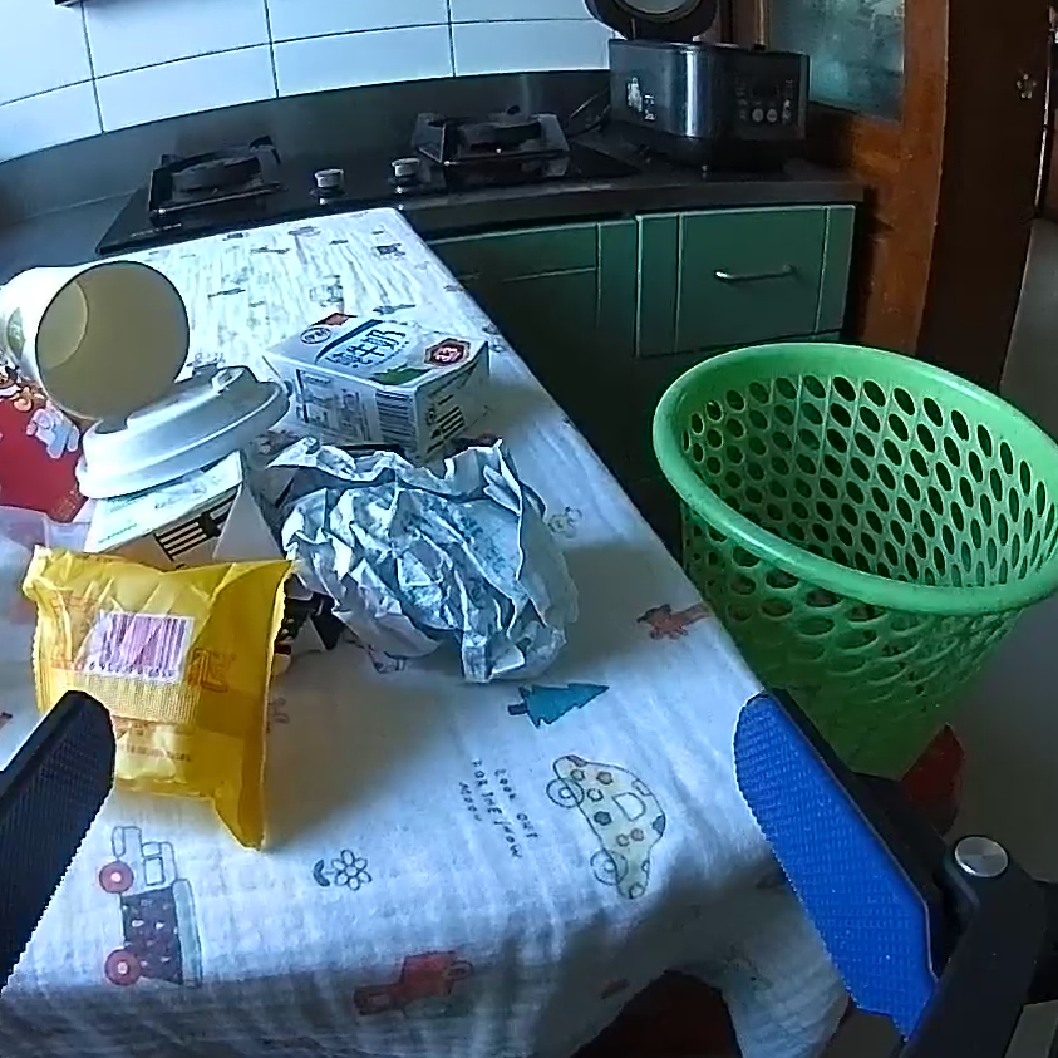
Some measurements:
Can you tell me which is farther away, the object at 433,564 or the paper cup at 107,357?
It's the paper cup.

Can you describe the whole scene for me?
In a kitchen, a table with a white cloth printed with cars, trees and flowers holds a yellow wrapper, a crumpled wad, cartons, a tipped-over cup and a white lid. A bright green basket full of holes stands to the right of the table, and the gripper's jaws show at the lower edges. Behind them are a gas stove, a dark countertop with an appliance on it, green cabinets and white wall tiles.

please estimate depth for the green basket at 860,520
Use cm.
About 51.8 centimeters.

How wide should I open the fingers to get around the object at 433,564? Use cm.
Best guess: 8.8 centimeters.

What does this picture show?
A gripper is held over a kitchen table cluttered with used packaging, with a green perforated plastic basket standing beside it.

